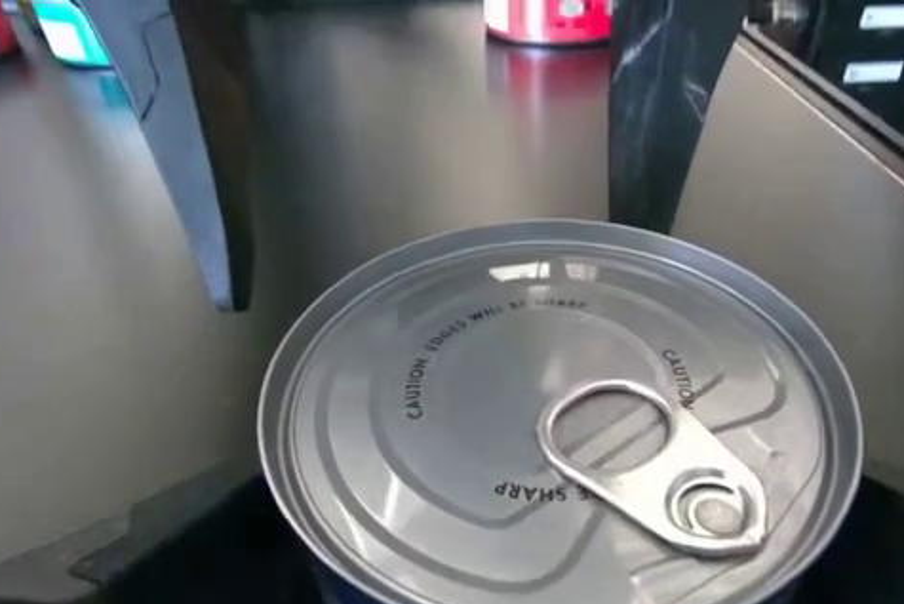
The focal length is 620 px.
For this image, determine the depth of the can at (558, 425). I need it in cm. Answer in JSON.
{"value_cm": 8.4}
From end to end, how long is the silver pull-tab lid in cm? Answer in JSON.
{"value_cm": 3.0}
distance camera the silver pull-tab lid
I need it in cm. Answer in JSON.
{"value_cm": 7.6}
